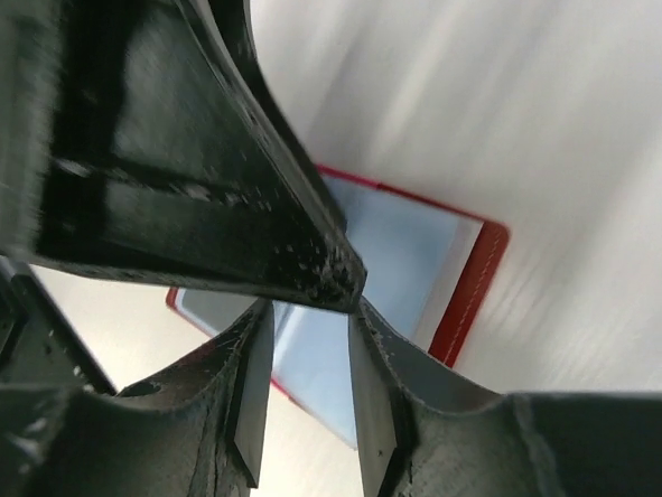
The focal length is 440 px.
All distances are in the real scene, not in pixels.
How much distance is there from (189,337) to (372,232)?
12.6 centimetres

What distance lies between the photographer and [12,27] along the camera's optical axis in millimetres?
80

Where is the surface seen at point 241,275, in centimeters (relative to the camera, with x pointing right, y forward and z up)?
(-2.3, 11.1, -0.7)

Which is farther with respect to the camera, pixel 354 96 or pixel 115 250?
pixel 354 96

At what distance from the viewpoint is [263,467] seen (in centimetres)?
20.6

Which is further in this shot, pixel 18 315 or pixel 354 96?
pixel 18 315

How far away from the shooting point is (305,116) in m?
0.23

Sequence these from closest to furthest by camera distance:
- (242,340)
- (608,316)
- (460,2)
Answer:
(242,340)
(608,316)
(460,2)

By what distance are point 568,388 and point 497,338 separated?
2.7 cm

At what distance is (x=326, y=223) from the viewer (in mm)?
110

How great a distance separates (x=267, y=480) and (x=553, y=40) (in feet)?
0.74

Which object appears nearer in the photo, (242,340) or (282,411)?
(242,340)

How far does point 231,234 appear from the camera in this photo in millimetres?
108

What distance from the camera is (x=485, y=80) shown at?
180mm

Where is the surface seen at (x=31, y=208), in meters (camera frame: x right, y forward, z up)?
(-0.062, 0.088, 0.008)

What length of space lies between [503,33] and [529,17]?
11 mm

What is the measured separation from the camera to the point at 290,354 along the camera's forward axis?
19.5 centimetres

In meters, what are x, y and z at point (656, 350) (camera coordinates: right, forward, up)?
(0.103, 0.139, -0.032)

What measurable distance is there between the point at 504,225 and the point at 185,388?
134mm

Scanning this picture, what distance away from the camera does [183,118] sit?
0.323 ft

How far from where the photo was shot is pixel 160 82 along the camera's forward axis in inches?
3.76

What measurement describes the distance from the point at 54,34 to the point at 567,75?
16.6 centimetres

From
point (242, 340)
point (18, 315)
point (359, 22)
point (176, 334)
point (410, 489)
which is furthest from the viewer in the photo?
point (18, 315)
